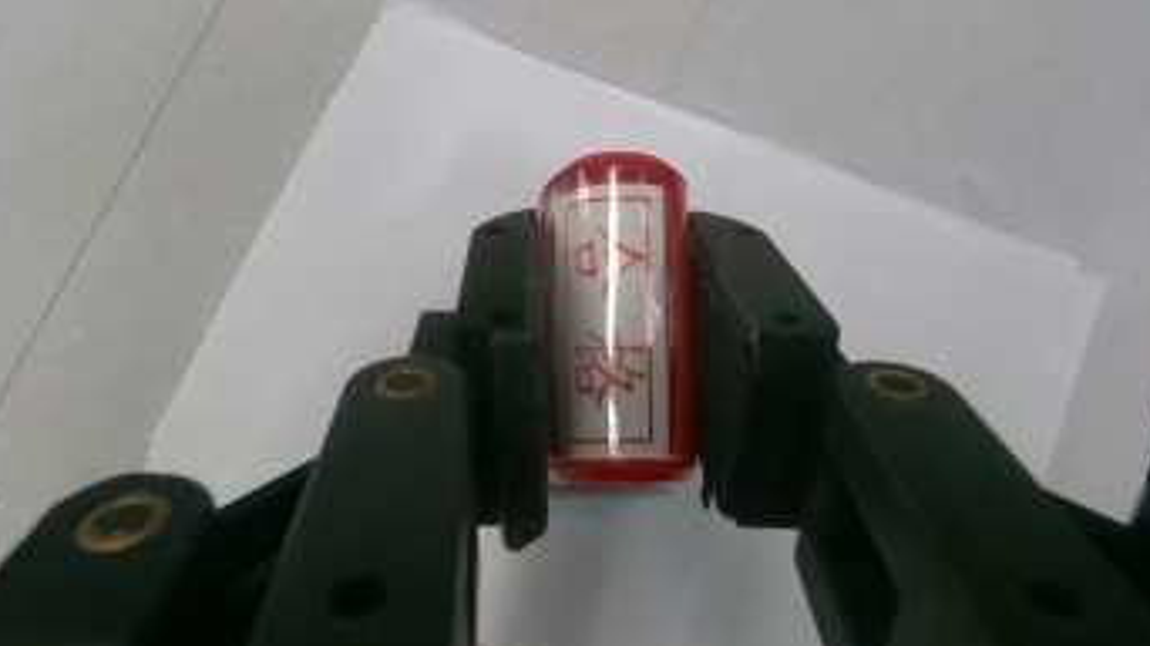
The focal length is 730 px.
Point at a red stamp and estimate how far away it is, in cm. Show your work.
Location: (617, 331)
Edge pixels: (611, 152), (623, 482)
Size in the image = sqrt((623 - 611)^2 + (482 - 152)^2) = 330 px
True size: about 4.7 cm
Depth = focal length * true size / size in the image = 730 * 4.7 / 330 = 10.4 cm
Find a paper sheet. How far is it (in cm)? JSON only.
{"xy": [855, 280], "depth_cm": 13.9}
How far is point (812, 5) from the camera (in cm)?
15.2
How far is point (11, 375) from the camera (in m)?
0.134
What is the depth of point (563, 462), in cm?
10.0
